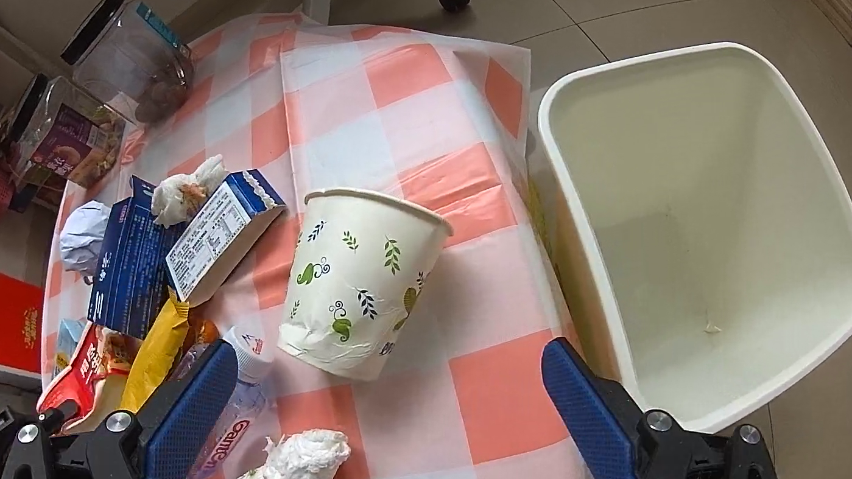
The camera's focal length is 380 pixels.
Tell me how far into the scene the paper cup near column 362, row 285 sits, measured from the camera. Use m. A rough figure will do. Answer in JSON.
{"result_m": 0.16}
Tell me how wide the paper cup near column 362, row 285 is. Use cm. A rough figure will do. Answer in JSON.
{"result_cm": 6}
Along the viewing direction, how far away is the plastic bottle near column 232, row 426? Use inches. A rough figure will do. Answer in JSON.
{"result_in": 7}
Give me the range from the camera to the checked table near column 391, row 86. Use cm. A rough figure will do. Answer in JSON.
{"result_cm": 25}
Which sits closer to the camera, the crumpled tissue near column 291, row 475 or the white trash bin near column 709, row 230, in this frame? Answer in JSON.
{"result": "crumpled tissue"}
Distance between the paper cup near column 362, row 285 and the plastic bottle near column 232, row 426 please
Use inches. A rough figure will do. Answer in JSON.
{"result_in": 5}
